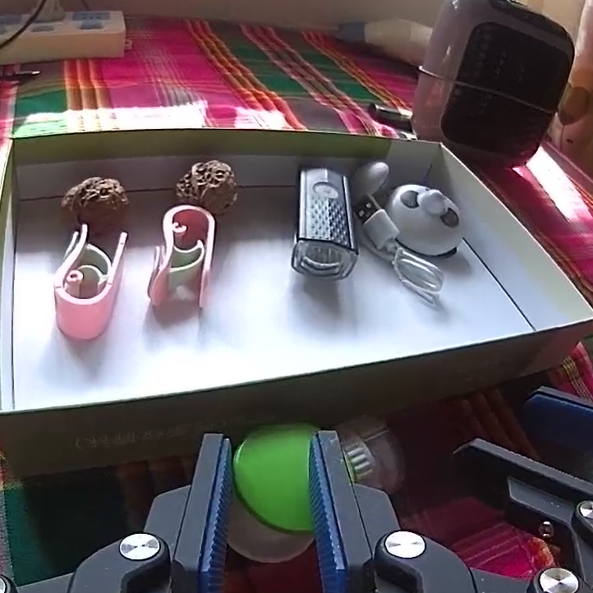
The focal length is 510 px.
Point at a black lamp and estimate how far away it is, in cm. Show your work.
Pixel: (324, 226)
Opposite edges: (297, 220), (353, 225)
Apparent size = √((353 - 297)² + (225 - 220)²) = 56 px
Physical size ≈ 2.5 cm
Distance = focal length · physical size / apparent size = 510 · 2.5 / 56 = 22.8 cm
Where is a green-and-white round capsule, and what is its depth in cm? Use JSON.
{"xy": [273, 484], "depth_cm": 12.4}
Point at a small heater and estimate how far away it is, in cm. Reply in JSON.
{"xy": [495, 78], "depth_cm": 30.4}
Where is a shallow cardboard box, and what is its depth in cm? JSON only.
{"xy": [269, 411], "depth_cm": 14.7}
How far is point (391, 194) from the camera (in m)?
0.26
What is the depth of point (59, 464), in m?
0.14
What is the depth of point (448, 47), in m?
0.30
